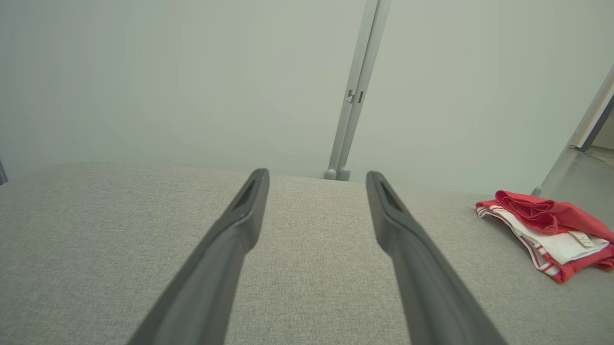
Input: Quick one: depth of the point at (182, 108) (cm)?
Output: approx. 64.3 centimetres
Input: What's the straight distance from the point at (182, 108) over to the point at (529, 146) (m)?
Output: approx. 1.235 metres
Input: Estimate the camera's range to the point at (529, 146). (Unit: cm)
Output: approx. 91.8 centimetres
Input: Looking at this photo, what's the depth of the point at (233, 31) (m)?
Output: approx. 0.576 metres
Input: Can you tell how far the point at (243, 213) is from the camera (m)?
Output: approx. 0.077 metres
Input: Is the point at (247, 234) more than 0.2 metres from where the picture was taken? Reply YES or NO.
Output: NO
